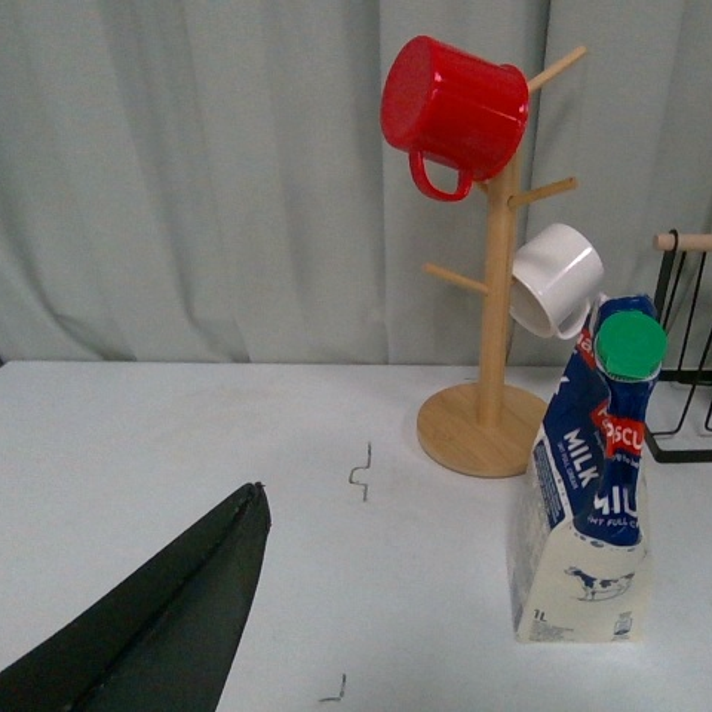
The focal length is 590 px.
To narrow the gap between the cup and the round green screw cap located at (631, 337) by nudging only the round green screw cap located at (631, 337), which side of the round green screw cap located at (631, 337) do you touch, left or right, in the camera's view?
right
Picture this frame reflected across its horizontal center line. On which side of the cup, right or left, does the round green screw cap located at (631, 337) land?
right
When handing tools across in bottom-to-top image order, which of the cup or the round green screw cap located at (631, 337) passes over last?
the cup
